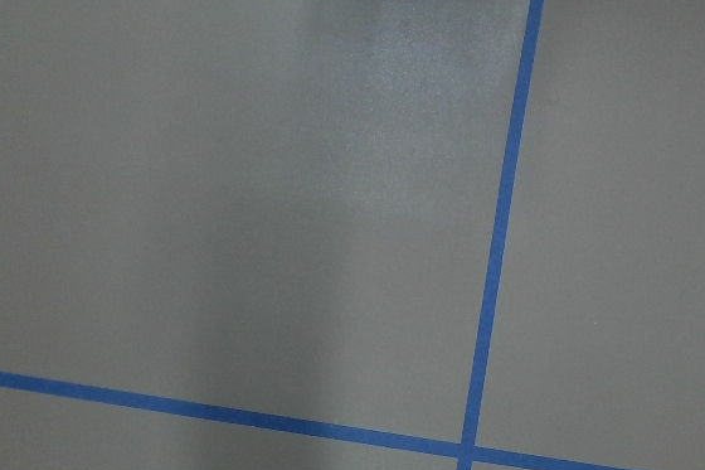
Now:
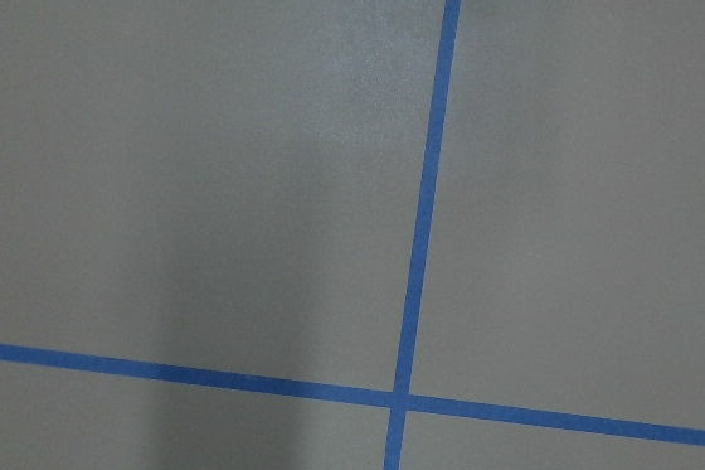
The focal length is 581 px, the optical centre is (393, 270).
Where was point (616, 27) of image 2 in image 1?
[667, 118]
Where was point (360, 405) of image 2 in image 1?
[431, 454]
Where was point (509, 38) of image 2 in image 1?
[571, 126]
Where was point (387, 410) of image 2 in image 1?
[454, 460]
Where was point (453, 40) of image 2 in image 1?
[521, 127]
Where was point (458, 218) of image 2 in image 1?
[522, 288]
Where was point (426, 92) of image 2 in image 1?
[495, 173]
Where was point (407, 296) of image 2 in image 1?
[475, 357]
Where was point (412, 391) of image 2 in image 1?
[478, 443]
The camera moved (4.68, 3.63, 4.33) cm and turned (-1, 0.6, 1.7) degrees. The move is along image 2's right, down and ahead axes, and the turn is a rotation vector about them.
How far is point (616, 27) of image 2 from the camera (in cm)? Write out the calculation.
In image 1: (667, 118)
Lens distortion: small
Corrected for the turn = (667, 118) rotated by (1, -0.6, -1.7) degrees = (656, 100)
Disparity in y = 100 - 27 = 73 px
Pixels from centre = 100 - 270 = -170 px
Depth = (focal length · move down - pixels from centre · move ahead) / disparity = (581 · 3.63 - (-170) · 4.33) / 73 = (2109.03 - (-736.1)) / 73 = 2845.13 / 73 = 39.0 cm
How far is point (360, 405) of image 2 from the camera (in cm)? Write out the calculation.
In image 1: (431, 454)
Lens distortion: small
Corrected for the turn = (431, 454) rotated by (1, -0.6, -1.7) degrees = (430, 442)
Disparity in x = 430 - 360 = 70 px
Pixels from centre = 430 - 393 = 37 px
Depth = (focal length · move right - pixels from centre · move ahead) / disparity = (581 · 4.68 - 37 · 4.33) / 70 = (2719.08 - 160.21) / 70 = 2558.87 / 70 = 36.6 cm
